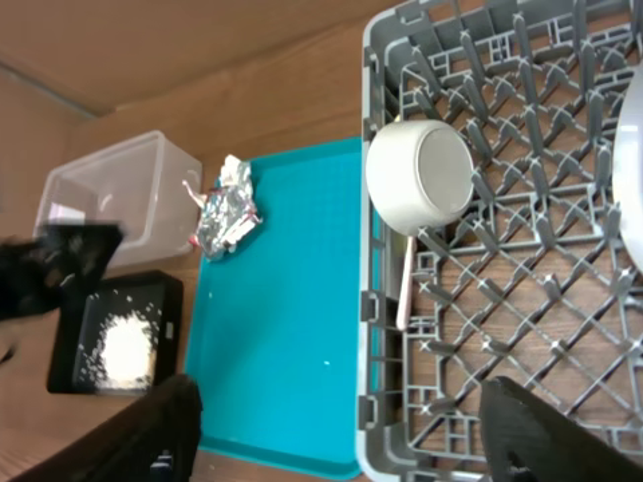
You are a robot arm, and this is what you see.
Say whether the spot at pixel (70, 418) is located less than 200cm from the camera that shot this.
yes

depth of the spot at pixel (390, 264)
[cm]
45.7cm

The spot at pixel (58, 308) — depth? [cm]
35.7cm

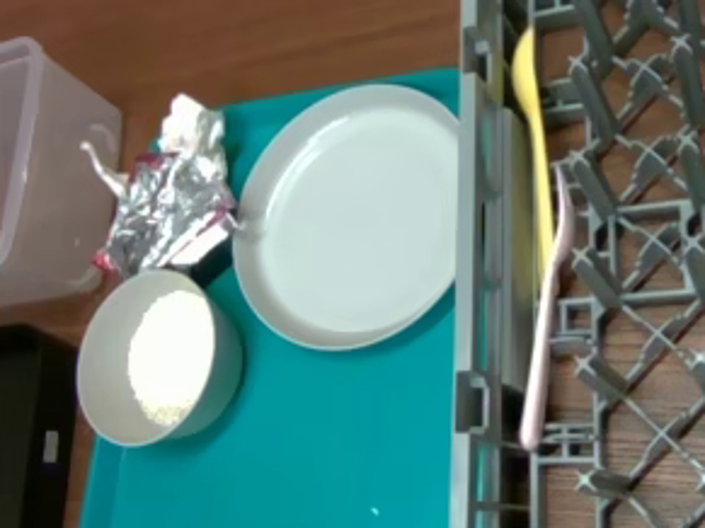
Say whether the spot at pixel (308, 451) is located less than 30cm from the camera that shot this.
no

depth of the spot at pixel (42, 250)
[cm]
60.3cm

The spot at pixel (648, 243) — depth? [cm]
42.4cm

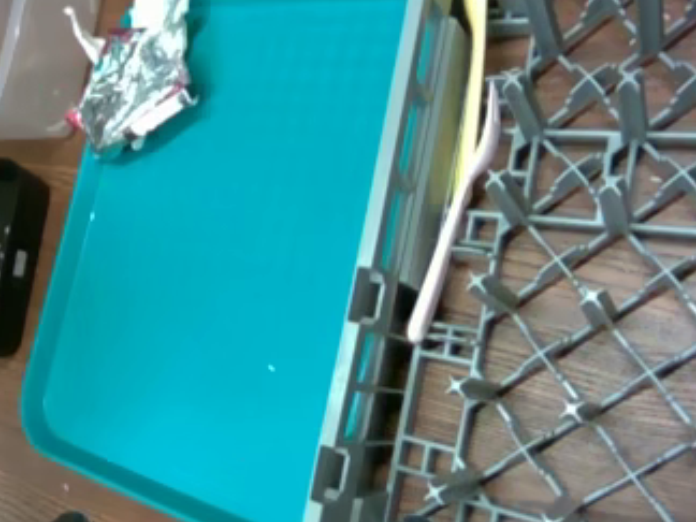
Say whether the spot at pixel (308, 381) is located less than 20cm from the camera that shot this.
no

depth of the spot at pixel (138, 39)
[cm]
54.1cm

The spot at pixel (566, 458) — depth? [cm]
40.3cm

